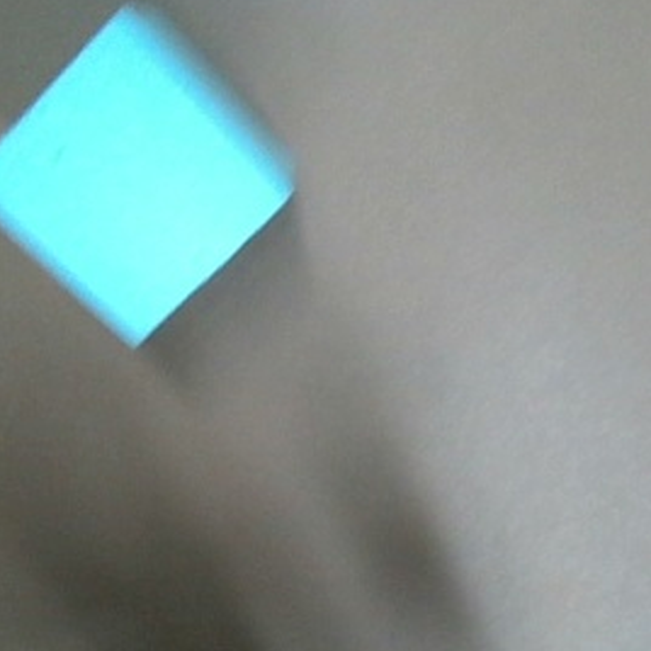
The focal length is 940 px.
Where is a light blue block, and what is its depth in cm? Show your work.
Pixel: (134, 176)
Edges: (50, 91), (221, 263)
Size in the image = sqrt((221 - 50)**2 + (263 - 91)**2) = 243 px
Physical size ~ 5.8 cm
Depth = focal length * physical size / size in the image = 940 * 5.8 / 243 = 22.4 cm
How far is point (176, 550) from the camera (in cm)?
35.1
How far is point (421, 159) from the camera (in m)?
0.30
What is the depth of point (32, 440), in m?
0.33
